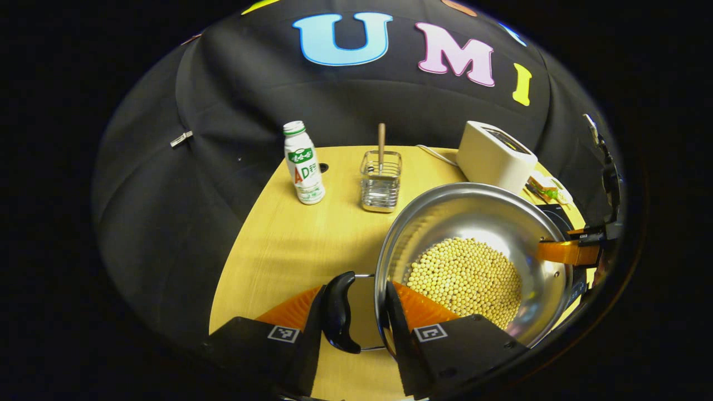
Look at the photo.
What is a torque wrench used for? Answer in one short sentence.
It is used to tighten a bolt or nut to a specific torque.
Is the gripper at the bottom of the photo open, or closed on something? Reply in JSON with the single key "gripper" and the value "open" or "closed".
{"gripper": "closed"}
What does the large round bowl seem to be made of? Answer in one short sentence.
It seems to be made of shiny metal, such as stainless steel.
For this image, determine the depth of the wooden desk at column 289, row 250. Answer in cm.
29.4
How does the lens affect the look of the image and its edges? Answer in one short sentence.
The wide fisheye view makes the scene look curved, and the corners are black.
